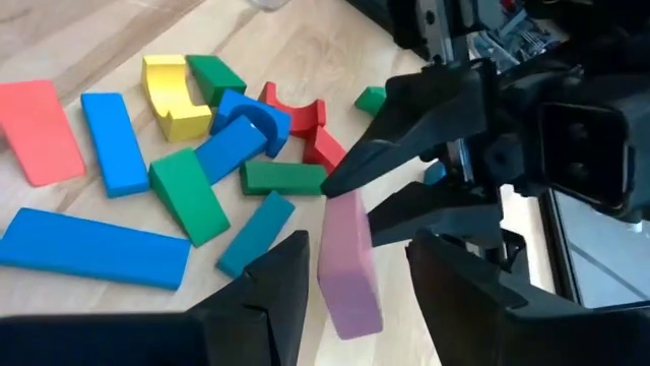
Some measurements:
Looking at a transparency of this image from its reverse side, is the long blue block at (59, 243) to the left or right?
A: left
B: right
B
If this image were projected onto a thin translucent screen, which side of the long blue block at (59, 243) would the pink block at (346, 265) seem to be on, right or left, to someone standing behind the screen?
A: left
B: right
A
Suppose the lens is sharp at the distance of the long blue block at (59, 243). Is the pink block at (346, 265) blurry from being behind the focus or in front of the focus?
A: behind the focus
B: in front of the focus
B
In a mirror-image copy of this photo, is the pink block at (346, 265) to the right or left of the yellow block at (184, 117)?
A: right
B: left
B
With only the camera's flash as light, would the pink block at (346, 265) receive less flash light than the yellow block at (184, 117)?
A: no
B: yes
A
To slide the yellow block at (184, 117) toward the centre of the photo, which side of it should I push, left or right?
A: right
B: left
B
